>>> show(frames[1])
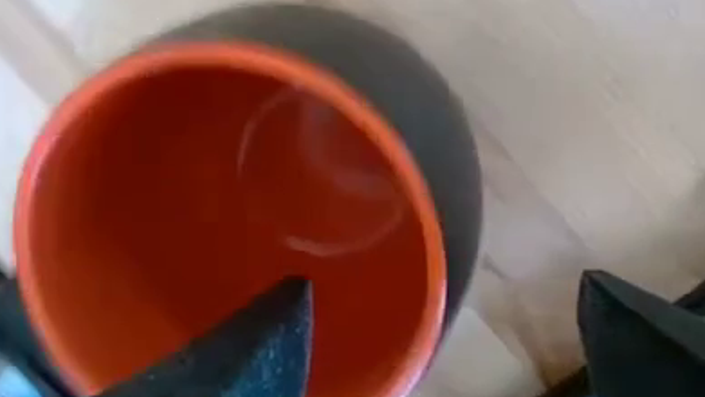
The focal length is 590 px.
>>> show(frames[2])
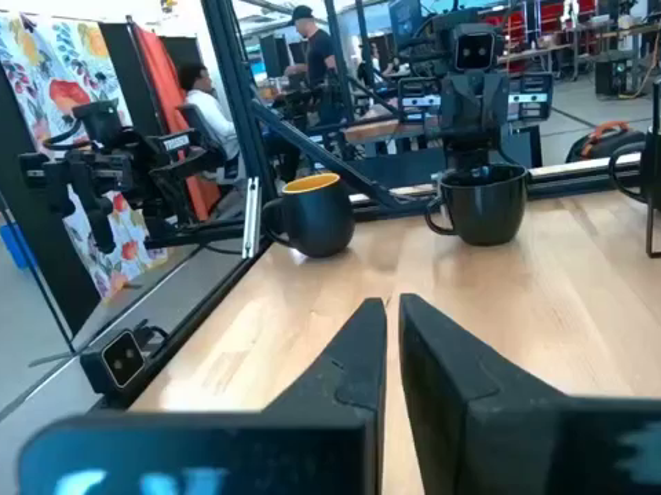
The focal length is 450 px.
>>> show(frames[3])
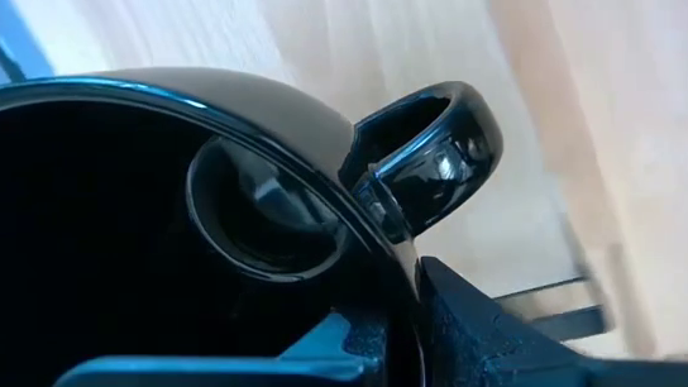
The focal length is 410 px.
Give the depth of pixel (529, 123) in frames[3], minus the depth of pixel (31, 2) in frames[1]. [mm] -73 mm
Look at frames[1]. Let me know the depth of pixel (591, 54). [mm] 194 mm
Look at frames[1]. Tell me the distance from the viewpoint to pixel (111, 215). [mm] 144 mm
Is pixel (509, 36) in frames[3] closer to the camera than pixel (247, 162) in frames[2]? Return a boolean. true
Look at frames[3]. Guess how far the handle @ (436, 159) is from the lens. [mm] 86 mm
